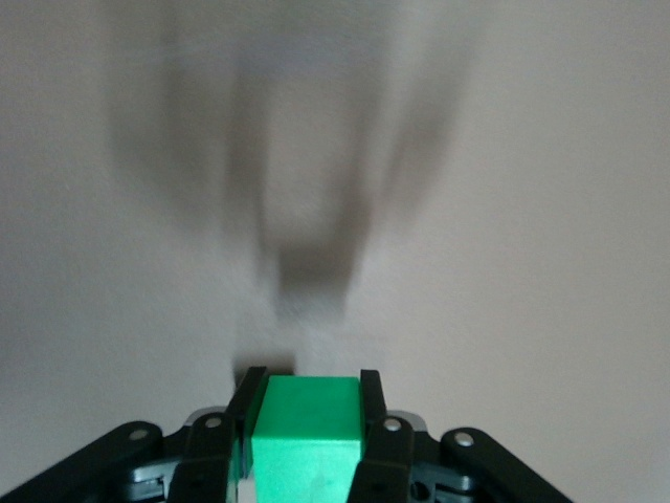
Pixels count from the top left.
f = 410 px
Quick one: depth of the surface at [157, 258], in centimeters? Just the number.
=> 19.3
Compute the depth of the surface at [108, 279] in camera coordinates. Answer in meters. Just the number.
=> 0.197
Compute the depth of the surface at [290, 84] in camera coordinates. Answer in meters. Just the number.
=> 0.162
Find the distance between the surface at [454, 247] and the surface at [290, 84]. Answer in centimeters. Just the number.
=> 10.4
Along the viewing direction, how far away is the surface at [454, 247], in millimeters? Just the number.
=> 195
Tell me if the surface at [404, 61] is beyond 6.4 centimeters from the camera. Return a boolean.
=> true
